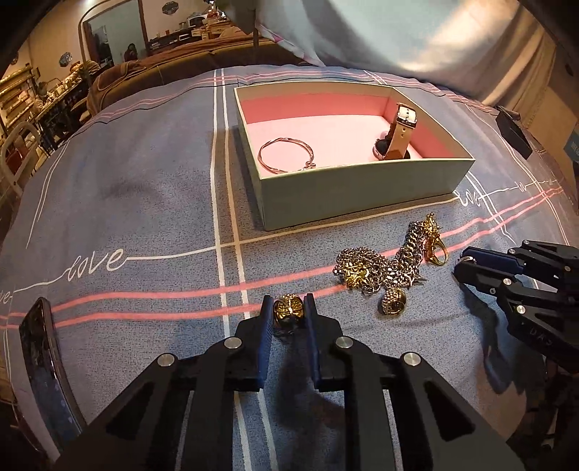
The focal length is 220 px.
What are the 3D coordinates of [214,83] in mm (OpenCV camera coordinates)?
(-121, -257, 272)

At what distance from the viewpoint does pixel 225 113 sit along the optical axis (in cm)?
23.6

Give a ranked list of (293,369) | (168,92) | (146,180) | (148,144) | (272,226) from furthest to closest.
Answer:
(168,92)
(148,144)
(146,180)
(272,226)
(293,369)

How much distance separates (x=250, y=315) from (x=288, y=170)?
12.2 centimetres

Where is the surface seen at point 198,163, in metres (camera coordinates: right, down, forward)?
(-0.085, -0.075, 0.186)

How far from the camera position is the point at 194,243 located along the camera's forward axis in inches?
5.75

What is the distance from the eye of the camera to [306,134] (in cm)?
21.1

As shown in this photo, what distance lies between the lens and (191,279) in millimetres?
133

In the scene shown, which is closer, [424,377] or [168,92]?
[424,377]

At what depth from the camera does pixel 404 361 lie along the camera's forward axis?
6.5cm

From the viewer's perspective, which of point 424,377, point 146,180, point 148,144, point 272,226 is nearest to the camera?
point 424,377

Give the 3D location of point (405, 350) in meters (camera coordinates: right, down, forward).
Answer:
(0.071, 0.065, 0.112)

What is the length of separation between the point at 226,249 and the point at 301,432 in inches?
4.80

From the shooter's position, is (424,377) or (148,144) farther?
(148,144)

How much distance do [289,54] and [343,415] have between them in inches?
25.19

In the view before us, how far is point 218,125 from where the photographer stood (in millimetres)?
222

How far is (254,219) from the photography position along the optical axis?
157 millimetres

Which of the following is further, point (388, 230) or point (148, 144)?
point (148, 144)

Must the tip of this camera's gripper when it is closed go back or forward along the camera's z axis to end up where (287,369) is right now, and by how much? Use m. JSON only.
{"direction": "back", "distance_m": 0.023}

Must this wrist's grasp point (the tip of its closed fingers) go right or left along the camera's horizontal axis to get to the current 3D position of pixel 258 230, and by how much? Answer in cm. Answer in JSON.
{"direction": "left", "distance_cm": 2.1}

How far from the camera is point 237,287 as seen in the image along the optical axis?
0.132 m

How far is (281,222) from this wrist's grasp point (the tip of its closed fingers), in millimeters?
52

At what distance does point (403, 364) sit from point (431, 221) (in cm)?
13.4

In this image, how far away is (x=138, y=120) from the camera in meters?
0.231

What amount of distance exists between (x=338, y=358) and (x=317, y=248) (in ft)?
0.276

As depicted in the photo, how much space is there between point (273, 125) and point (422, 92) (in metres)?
0.379

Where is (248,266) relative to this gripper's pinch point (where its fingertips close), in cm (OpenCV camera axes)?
(-2.6, -2.0, 0.9)
